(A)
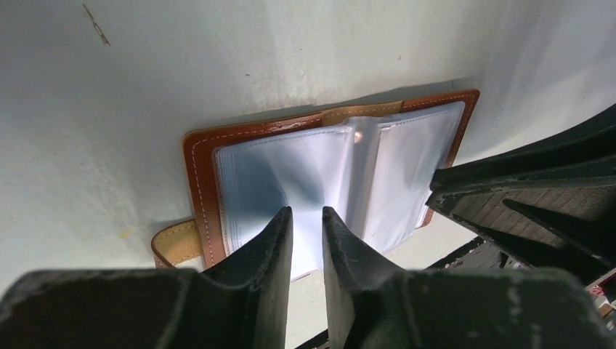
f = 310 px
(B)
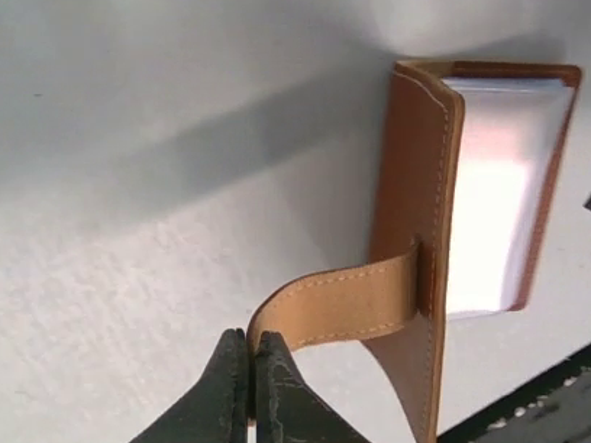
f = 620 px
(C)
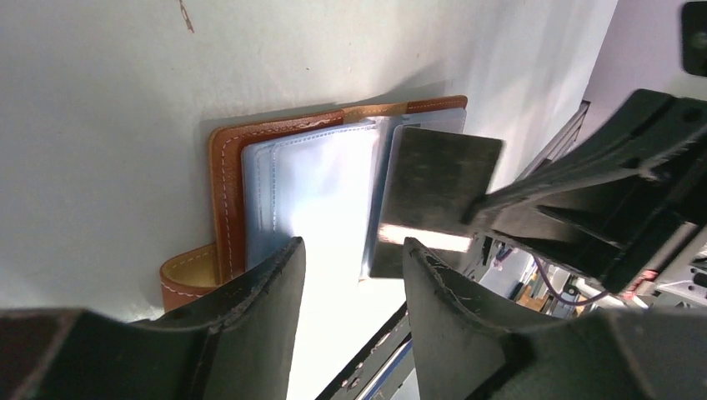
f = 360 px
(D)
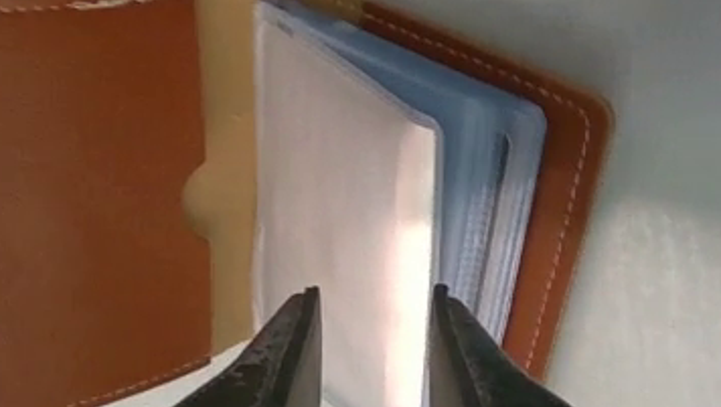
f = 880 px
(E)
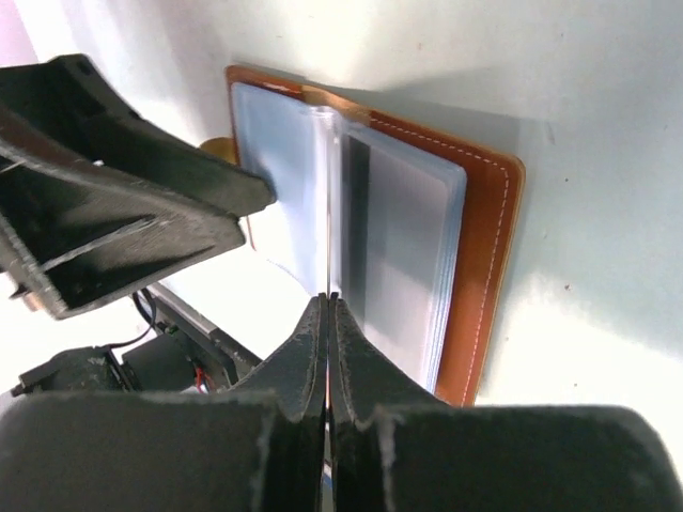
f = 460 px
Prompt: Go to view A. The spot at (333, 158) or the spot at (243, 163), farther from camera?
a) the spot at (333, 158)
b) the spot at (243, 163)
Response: a)

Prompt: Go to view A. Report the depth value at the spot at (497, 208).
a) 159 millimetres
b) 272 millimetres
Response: a)

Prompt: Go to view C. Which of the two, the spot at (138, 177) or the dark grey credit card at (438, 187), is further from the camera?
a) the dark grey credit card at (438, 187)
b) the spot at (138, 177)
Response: a)

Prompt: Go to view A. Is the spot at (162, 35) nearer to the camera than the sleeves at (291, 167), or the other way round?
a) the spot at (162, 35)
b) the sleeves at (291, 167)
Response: a)

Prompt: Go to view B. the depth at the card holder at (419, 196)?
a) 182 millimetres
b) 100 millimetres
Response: a)

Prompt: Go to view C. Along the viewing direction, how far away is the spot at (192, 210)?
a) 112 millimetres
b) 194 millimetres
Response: a)

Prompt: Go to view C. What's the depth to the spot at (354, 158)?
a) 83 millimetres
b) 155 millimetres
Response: b)

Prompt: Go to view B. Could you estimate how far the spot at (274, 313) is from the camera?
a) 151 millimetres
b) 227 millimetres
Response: a)

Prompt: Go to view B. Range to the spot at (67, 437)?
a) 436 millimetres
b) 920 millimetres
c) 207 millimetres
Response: c)

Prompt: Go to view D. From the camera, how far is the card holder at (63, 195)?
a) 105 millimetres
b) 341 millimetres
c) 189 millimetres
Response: c)

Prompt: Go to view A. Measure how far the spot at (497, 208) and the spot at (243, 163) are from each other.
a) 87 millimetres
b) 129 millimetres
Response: b)

